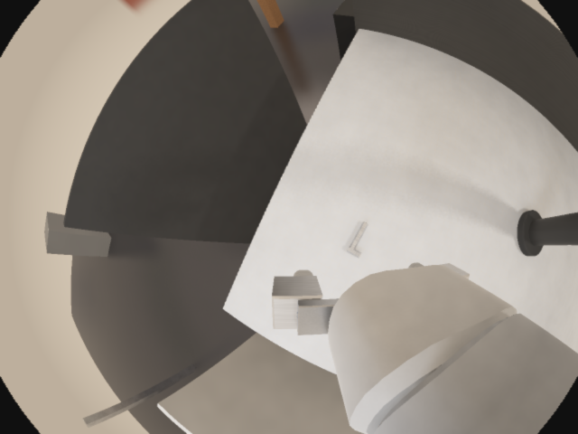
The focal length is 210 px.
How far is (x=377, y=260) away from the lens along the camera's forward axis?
29.6 centimetres

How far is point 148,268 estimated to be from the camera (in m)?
1.631

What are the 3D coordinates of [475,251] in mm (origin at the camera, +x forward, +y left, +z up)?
(243, -317, -59)

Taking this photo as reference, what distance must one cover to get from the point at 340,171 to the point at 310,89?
139.9cm

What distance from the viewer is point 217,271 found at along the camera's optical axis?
1.392m

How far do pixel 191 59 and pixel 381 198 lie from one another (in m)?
0.553

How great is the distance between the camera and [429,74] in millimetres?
299

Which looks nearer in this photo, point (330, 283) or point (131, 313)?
point (330, 283)

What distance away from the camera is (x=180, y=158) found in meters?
0.513

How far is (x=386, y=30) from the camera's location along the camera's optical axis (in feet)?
1.076

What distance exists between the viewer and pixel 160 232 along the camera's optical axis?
0.547 metres

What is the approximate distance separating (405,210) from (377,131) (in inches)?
5.79

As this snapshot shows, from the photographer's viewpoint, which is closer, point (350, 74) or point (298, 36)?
point (350, 74)

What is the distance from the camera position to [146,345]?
1557 mm

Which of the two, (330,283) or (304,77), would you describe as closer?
(330,283)

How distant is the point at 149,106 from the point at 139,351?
264.6 cm

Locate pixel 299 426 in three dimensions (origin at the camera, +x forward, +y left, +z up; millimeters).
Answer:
(343, -28, -559)
